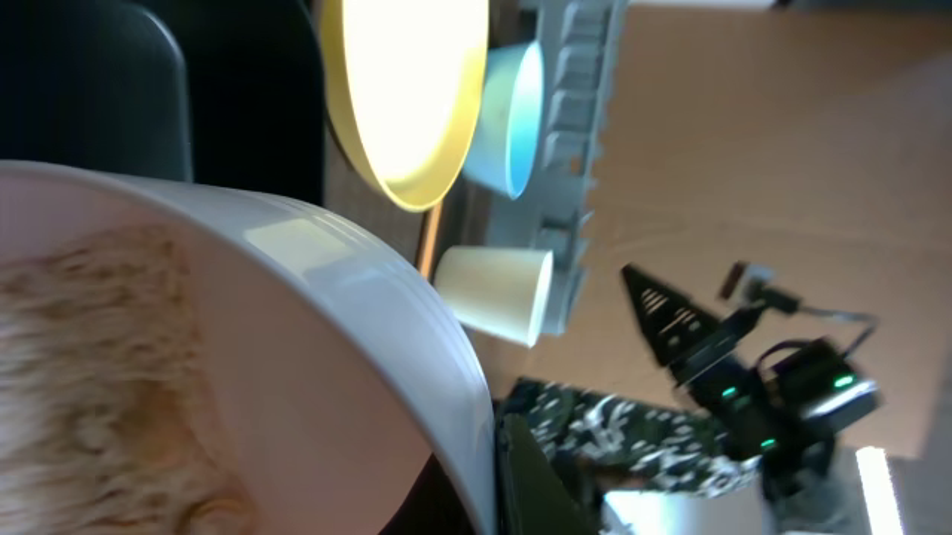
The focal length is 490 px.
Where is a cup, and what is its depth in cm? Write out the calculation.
Location: (494, 280)
Edges: (482, 330), (499, 248)
Size in pixels = √((499 - 482)² + (330 - 248)²) = 84 px
Physical size ≈ 6.4 cm
Distance = focal length · physical size / size in pixels = 490 · 6.4 / 84 = 37.3 cm
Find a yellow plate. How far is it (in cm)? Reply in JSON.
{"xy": [402, 45], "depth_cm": 26.8}
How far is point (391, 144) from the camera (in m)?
0.28
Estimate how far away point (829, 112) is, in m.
0.90
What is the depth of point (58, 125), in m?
0.11
